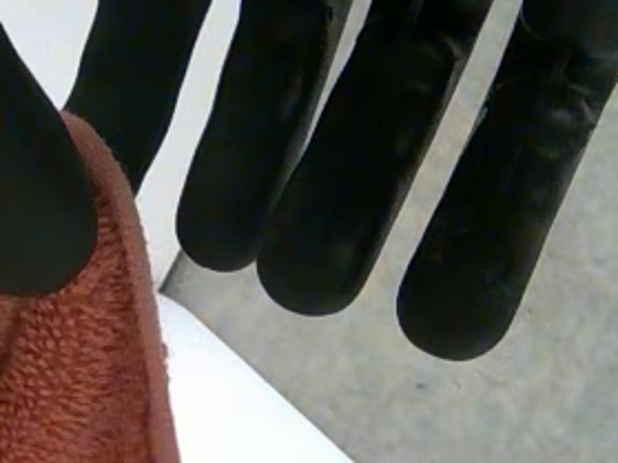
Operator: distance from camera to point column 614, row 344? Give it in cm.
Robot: 73.6 centimetres
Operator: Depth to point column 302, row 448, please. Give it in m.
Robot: 0.819 metres
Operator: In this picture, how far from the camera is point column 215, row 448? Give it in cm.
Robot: 73.1 centimetres
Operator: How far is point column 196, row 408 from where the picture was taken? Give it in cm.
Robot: 78.9 centimetres
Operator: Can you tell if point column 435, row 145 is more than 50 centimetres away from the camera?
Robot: Yes
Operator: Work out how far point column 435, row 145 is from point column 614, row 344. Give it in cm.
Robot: 25.9 centimetres
